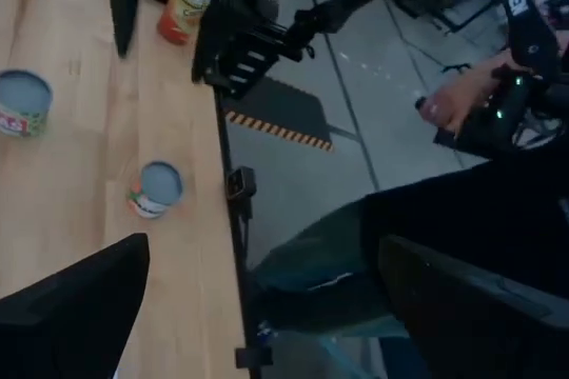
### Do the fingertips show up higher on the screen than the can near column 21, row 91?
no

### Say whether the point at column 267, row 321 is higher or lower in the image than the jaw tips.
lower

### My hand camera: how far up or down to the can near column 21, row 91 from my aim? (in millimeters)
32 up

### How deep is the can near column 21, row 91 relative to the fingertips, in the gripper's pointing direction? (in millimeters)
329

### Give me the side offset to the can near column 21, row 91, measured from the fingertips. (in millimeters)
274 to the left

